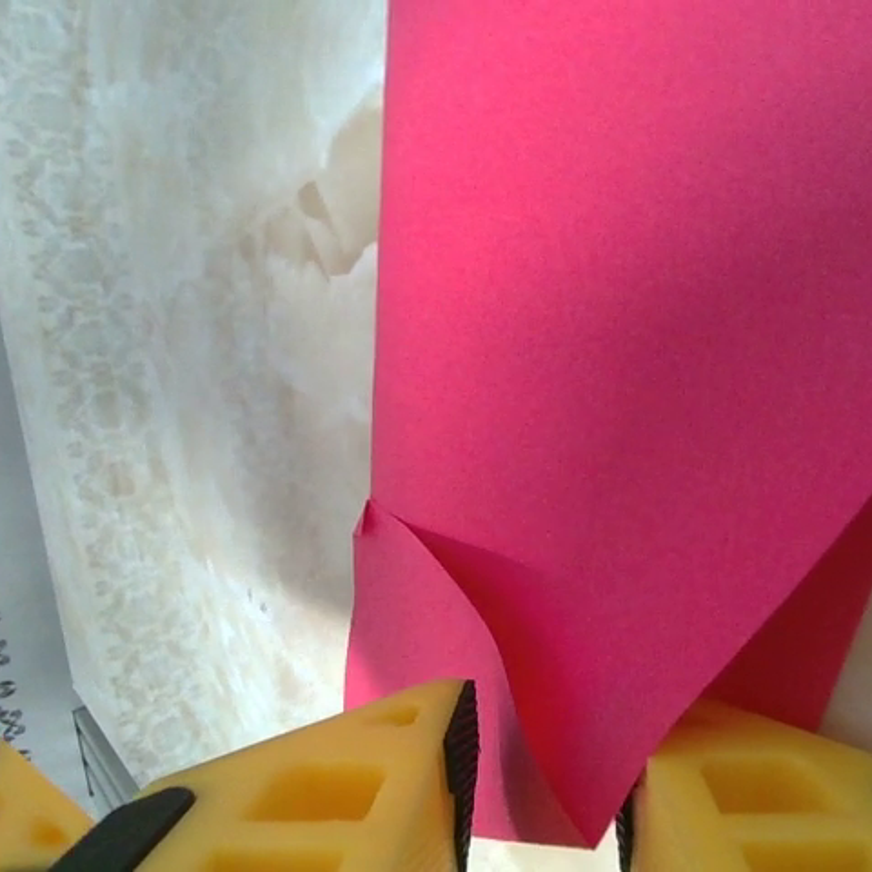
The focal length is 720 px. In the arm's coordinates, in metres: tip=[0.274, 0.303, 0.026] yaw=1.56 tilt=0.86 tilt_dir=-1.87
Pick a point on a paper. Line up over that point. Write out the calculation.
Paper: pixel (685, 327)
Going straight down, the gripper lands at: (594, 687)
Offset right in the picture ≈ 0.009 m
Offset up in the picture ≈ 0.049 m
Picture right, in the arm's axes = (cos(yaw), sin(yaw)) = (cos(1.56), sin(1.56)) = (0.011, 1.000)
Picture up, in the arm's axes = (-sin(yaw), cos(yaw)) = (-1.000, 0.011)
Move = offset right × picture right + offset up × picture up = 0.009 × (0.011, 1.000) + 0.049 × (-1.000, 0.011) = (-0.049, 0.010) m
Target = tip + move = (0.274, 0.303) + (-0.049, 0.010) = (0.225, 0.313) m
Length of the move = √((-0.049)² + 0.010²) = 0.050 m
Lined up before moving (within 0.02 m)? 0.050 ≥ 0.02, so no
